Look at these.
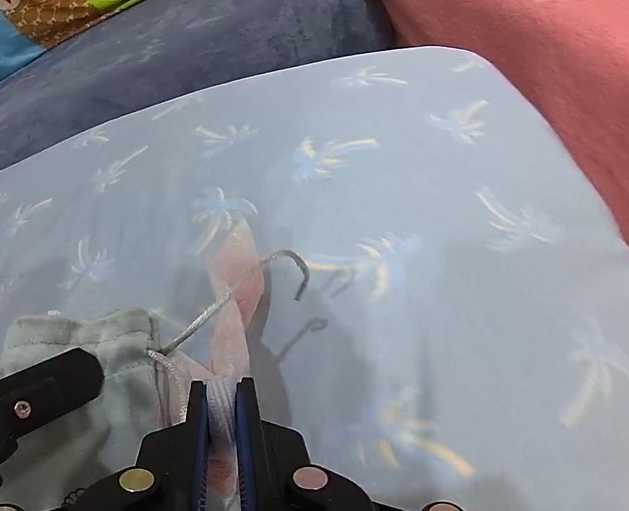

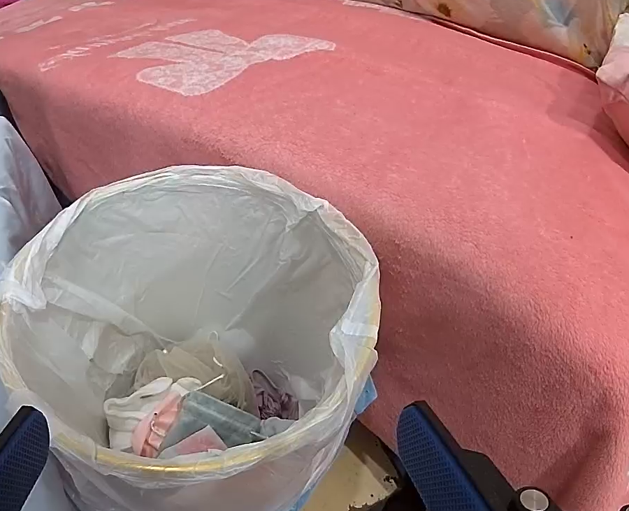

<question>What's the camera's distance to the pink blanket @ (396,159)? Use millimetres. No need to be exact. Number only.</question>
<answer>343</answer>
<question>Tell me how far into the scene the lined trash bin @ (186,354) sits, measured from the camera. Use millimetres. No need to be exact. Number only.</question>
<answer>378</answer>
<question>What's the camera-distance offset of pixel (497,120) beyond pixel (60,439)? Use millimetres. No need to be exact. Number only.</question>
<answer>266</answer>
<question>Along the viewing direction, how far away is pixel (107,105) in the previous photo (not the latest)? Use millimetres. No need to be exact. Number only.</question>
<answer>483</answer>
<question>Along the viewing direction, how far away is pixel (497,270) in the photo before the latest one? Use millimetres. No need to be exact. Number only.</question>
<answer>194</answer>
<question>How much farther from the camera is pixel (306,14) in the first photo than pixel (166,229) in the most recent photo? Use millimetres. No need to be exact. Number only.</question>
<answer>184</answer>
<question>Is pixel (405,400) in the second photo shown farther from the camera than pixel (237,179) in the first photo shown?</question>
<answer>yes</answer>
